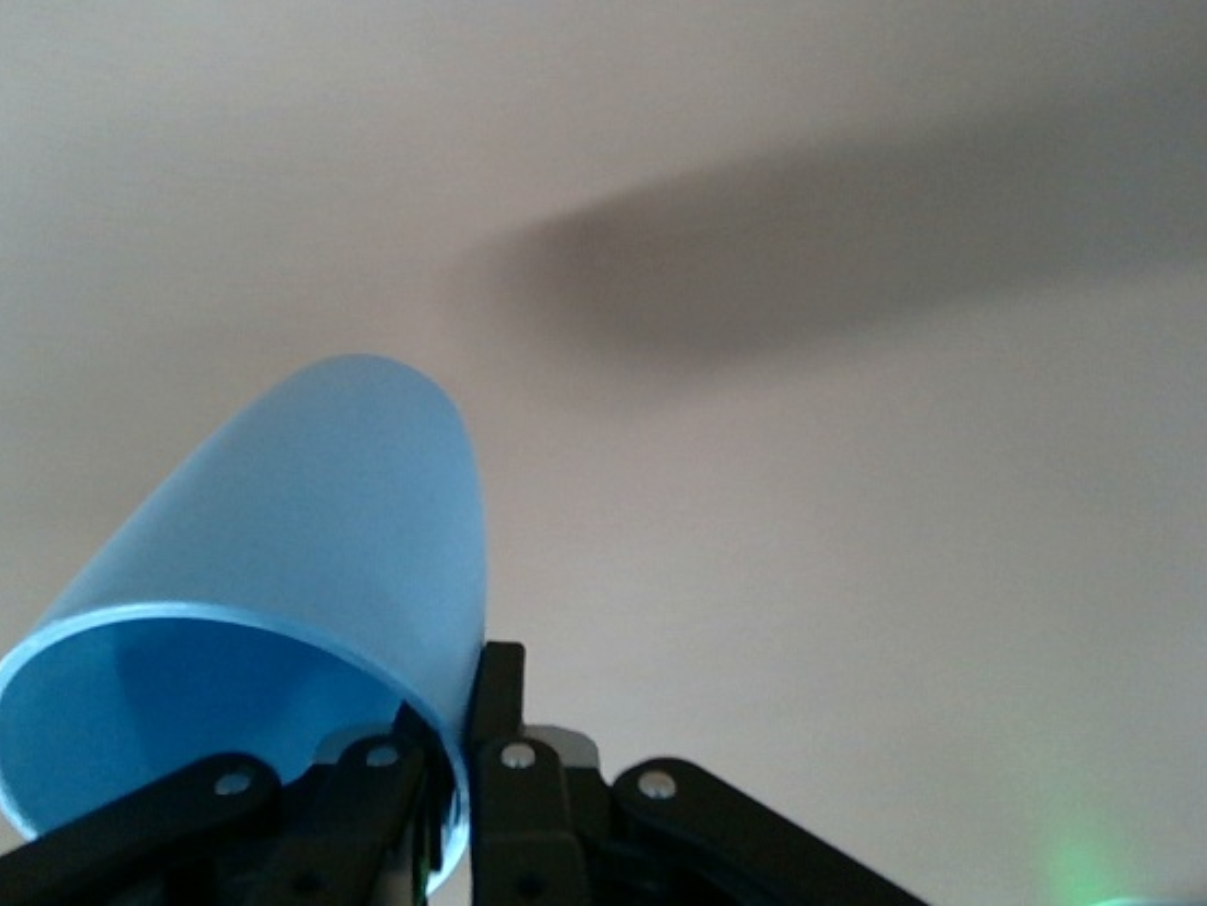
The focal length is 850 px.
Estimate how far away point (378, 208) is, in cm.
28.9
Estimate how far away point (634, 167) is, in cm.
26.8
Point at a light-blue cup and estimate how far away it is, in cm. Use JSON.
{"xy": [291, 590], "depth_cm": 11.8}
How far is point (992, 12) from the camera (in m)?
0.228
